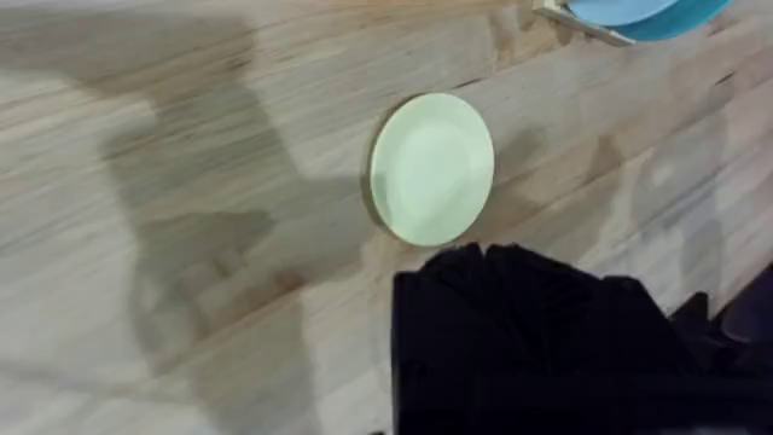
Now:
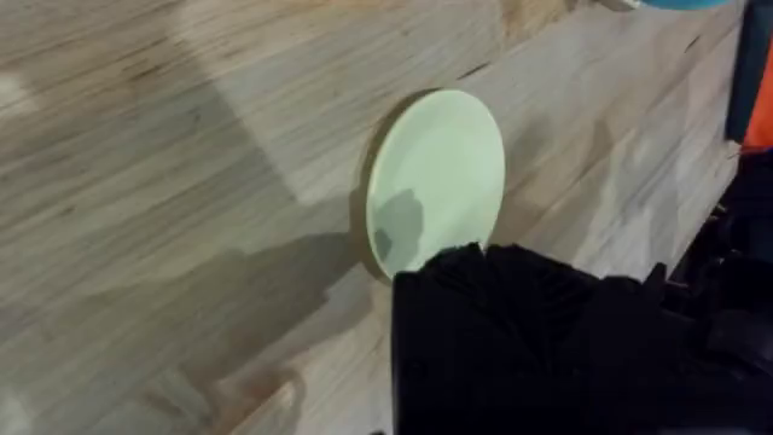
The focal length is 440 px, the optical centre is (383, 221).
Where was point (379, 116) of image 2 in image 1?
[386, 108]
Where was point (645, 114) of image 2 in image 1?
[664, 138]
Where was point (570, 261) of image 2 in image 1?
[573, 262]
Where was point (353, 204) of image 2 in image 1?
[362, 167]
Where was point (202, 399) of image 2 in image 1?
[247, 275]
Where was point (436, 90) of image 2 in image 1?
[431, 92]
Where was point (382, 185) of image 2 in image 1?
[382, 158]
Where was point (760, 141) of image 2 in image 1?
out of view
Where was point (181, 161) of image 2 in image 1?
[251, 118]
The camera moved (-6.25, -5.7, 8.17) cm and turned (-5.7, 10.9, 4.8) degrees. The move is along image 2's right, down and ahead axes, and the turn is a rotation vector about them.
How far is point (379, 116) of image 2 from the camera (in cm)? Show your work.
Same point in image 1: (386, 108)
Lens distortion: small
With the camera's turn undone = (386, 108) rotated by (5.7, -10.9, -4.8) degrees = (288, 61)
Parallax in x = 288 − 379 = -91 px
Pixels from centre = 288 − 383 = -95 px
Depth = (focal length × move right − pixels from centre × move ahead) ÷ parallax = (440 × (-6.25) − (-95) × 8.17) ÷ (-91) = (-2750 − (-776.15)) ÷ (-91) = -1973.85 ÷ (-91) = 21.7 cm
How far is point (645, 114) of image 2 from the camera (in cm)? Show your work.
Same point in image 1: (664, 138)
Lens distortion: small
With the camera's turn undone = (664, 138) rotated by (5.7, -10.9, -4.8) degrees = (554, 83)
Parallax in x = 554 − 645 = -91 px
Pixels from centre = 554 − 383 = 171 px
Depth = (focal length × move right − pixels from centre × move ahead) ÷ parallax = (440 × (-6.25) − 171 × 8.17) ÷ (-91) = (-2750 − 1397.07) ÷ (-91) = -4147.07 ÷ (-91) = 45.6 cm
